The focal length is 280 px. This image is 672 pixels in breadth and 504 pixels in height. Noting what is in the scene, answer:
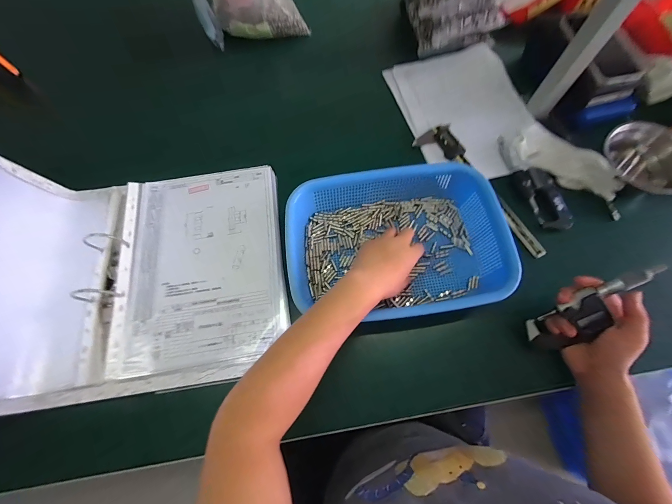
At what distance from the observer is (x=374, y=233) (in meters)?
0.449

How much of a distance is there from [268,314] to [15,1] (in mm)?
953

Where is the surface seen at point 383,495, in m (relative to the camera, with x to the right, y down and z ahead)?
(0.038, 0.195, 0.227)

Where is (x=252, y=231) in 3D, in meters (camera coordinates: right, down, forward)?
(-0.131, -0.032, 0.444)

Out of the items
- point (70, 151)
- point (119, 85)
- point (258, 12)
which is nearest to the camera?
point (258, 12)

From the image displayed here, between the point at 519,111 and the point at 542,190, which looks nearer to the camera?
the point at 542,190

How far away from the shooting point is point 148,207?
1.513ft

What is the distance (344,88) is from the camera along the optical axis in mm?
702

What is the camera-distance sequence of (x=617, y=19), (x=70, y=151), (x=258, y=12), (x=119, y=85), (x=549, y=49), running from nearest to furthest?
(x=617, y=19), (x=549, y=49), (x=258, y=12), (x=70, y=151), (x=119, y=85)

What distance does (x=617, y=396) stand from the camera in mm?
319

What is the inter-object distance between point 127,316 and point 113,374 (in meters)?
0.074

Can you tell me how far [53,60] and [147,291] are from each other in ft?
2.517

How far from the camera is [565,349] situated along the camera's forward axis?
363mm

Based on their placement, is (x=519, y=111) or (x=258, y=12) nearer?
(x=519, y=111)

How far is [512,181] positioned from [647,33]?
414 millimetres

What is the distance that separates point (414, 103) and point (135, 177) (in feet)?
2.773

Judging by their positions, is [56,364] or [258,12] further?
[258,12]

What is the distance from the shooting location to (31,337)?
373 millimetres

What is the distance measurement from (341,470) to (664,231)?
63.3 cm

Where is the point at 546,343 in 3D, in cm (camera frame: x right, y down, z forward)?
(28.9, 12.6, 39.0)

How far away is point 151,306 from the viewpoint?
1.317 feet

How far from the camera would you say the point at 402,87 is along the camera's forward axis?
55.7cm

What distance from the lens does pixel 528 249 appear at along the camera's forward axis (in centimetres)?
43.2
